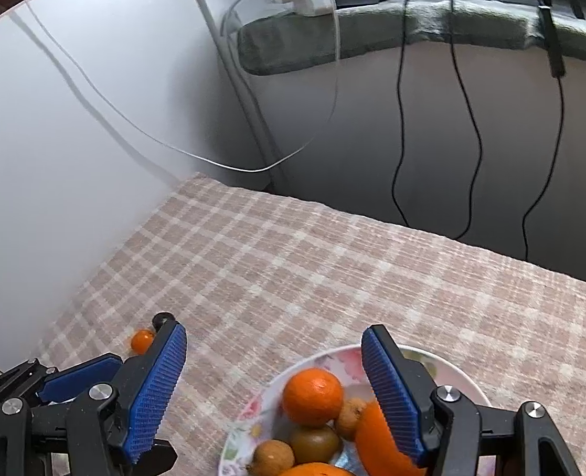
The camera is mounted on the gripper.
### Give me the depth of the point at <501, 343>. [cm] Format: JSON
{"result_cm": 20.6}

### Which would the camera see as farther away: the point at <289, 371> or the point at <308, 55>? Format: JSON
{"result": "point at <308, 55>"}

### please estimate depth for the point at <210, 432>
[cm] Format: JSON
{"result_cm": 21.9}

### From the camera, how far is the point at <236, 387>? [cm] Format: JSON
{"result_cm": 24.6}

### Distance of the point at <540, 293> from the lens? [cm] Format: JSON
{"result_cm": 21.9}

